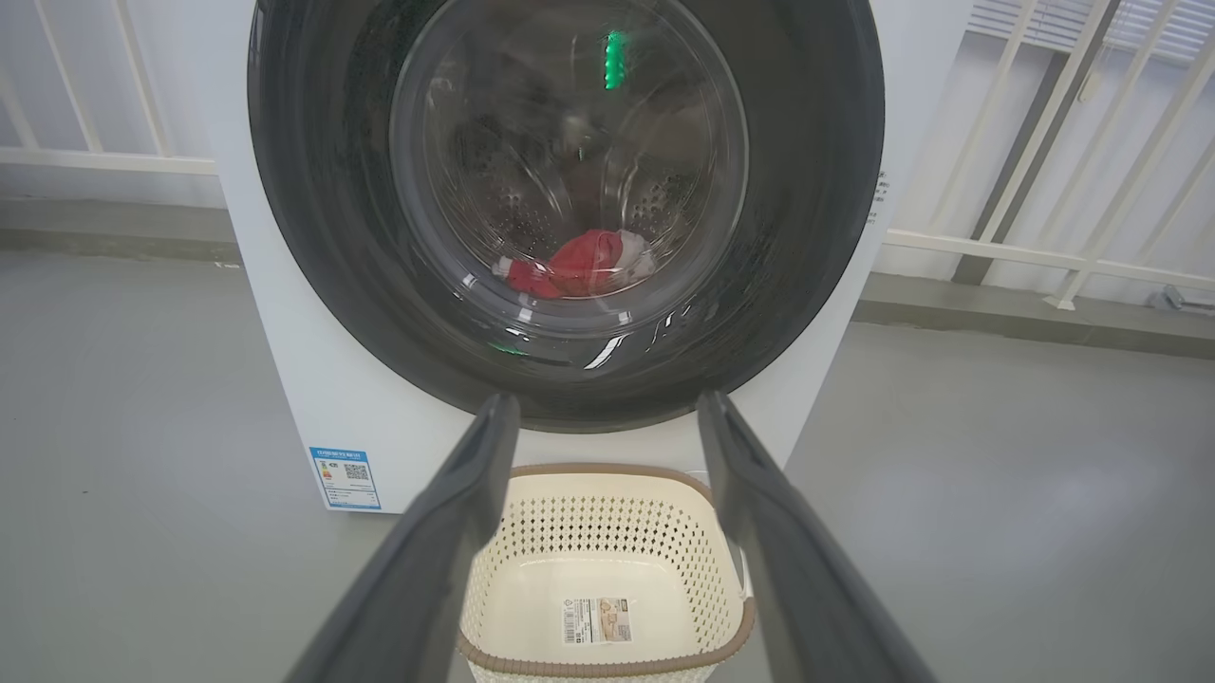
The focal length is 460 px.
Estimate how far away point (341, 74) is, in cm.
31.5
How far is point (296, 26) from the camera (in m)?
0.290
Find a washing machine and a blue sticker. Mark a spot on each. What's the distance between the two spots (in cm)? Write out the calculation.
Washing machine: pixel (563, 188), depth ≈ 45.5 cm
Blue sticker: pixel (344, 468), depth ≈ 53.2 cm
Offset across the image ≈ 40.1 cm
Depth offset = 53.2 − 45.5 = 7.7 cm
Distance = √(offset across the image² + depth offset²) = √(40.1² + 7.7²) = 40.8 cm
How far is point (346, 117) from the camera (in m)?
0.335
